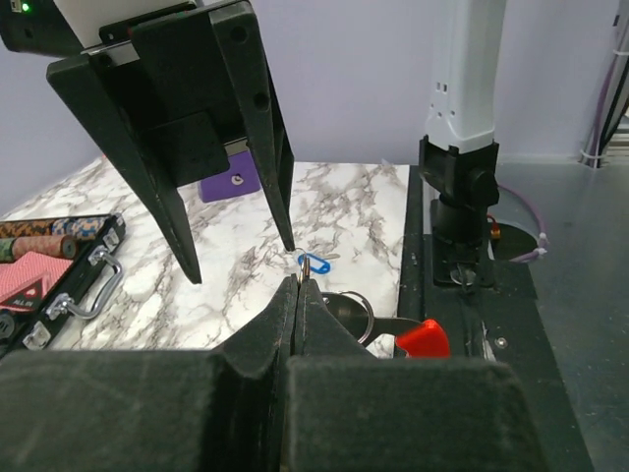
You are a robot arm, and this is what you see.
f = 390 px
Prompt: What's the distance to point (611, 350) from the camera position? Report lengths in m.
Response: 0.367 meters from the camera.

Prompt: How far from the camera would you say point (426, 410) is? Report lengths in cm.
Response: Looks like 3.1 centimeters.

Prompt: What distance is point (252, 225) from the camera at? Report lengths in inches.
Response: Its depth is about 23.7 inches.

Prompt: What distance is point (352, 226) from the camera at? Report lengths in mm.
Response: Somewhere near 581 millimeters.

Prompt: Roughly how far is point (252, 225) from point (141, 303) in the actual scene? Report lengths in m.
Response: The distance is about 0.201 meters.

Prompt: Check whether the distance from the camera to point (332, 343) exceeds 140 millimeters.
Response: nope

